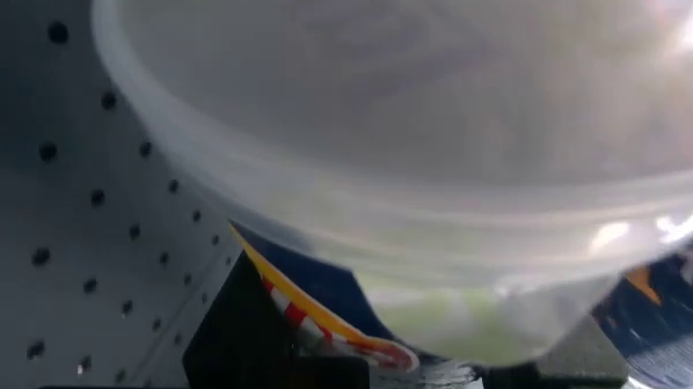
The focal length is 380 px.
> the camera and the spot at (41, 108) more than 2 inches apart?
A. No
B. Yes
B
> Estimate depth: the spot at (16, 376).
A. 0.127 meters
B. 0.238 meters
A
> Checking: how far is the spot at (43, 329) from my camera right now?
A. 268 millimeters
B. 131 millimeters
B
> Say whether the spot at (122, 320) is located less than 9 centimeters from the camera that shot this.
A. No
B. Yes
A
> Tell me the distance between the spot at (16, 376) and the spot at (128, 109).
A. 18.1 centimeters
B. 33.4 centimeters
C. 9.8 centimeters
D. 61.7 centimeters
C
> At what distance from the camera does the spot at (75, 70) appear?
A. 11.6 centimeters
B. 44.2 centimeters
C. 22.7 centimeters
A
